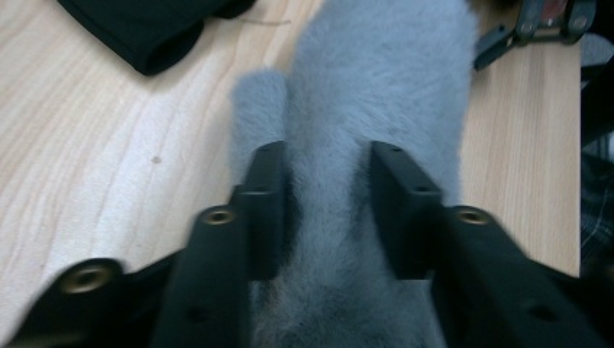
Depth estimate for the spot at pixel (191, 157), please.
6.2 in.
I want the one farther from the camera, the spot at pixel (91, 142) or the spot at pixel (504, 67).
The spot at pixel (504, 67).
What's the 3D distance the spot at pixel (272, 147) to the spot at pixel (191, 157)?
2.7 in.
Between the spot at pixel (18, 260) and the spot at pixel (272, 147), what's closest to the camera?
The spot at pixel (272, 147).
is the spot at pixel (38, 224) closer than 3 in to the camera
No.
the camera and the spot at pixel (125, 228) more than 2 in apart?
Yes.
Measure how far the spot at pixel (91, 142) and the spot at pixel (125, 228) are from each other.
1.8 in.
